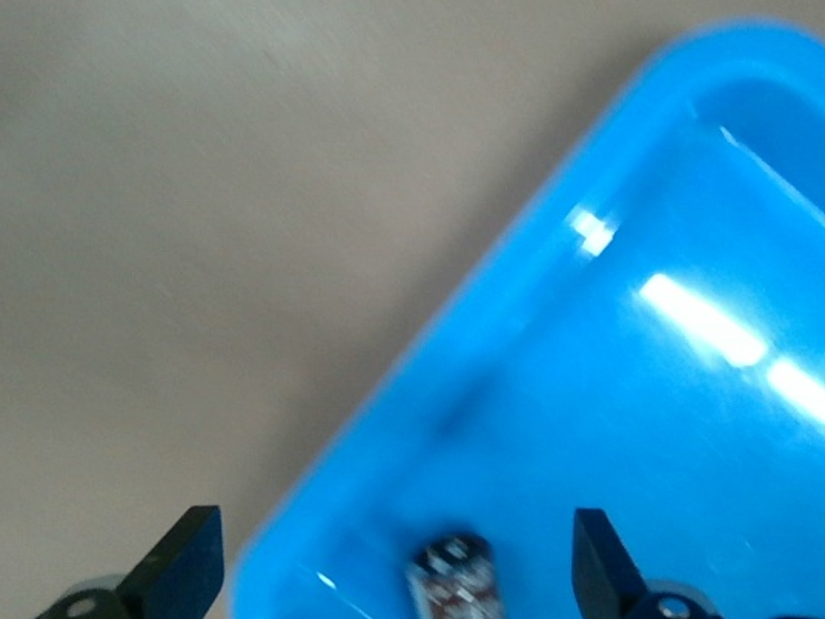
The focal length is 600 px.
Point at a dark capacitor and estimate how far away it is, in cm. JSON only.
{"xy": [461, 604], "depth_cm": 19.7}
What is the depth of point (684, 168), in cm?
19.3
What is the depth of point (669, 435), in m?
0.206
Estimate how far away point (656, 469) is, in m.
0.209
